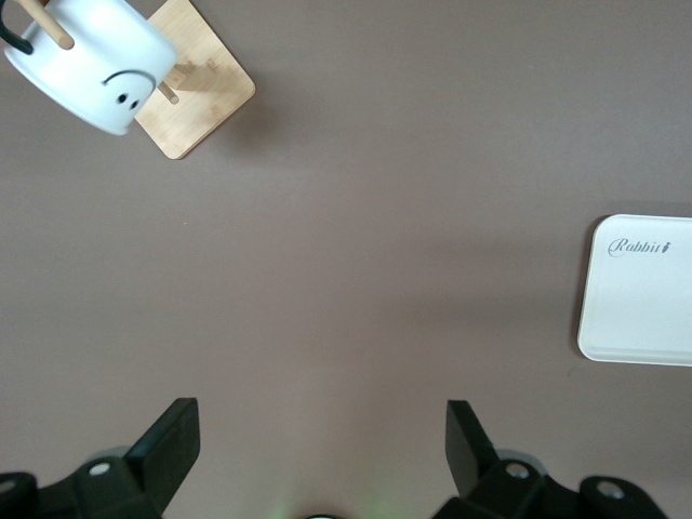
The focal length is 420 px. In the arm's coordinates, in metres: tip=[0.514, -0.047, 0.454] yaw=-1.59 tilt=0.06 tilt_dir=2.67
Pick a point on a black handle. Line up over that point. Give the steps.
Black handle: pixel (17, 42)
Going straight down, the gripper lands at: (350, 263)
Offset right in the image ≈ -0.220 m
Offset up in the image ≈ 0.201 m
Image right, in the arm's axes = (cos(yaw), sin(yaw)) = (cos(-1.59), sin(-1.59)) = (-0.019, -1.000)
Image up, in the arm's axes = (-sin(yaw), cos(yaw)) = (1.000, -0.019)
Move = offset right × image right + offset up × image up = -0.220 × (-0.019, -1.000) + 0.201 × (1.000, -0.019) = (0.205, 0.216) m
Target = tip + move = (0.514, -0.047) + (0.205, 0.216) = (0.719, 0.169) m
Length of the move = √(0.205² + 0.216²) = 0.298 m
Lined up before the move (within 0.02 m)? 0.298 ≥ 0.02, so no
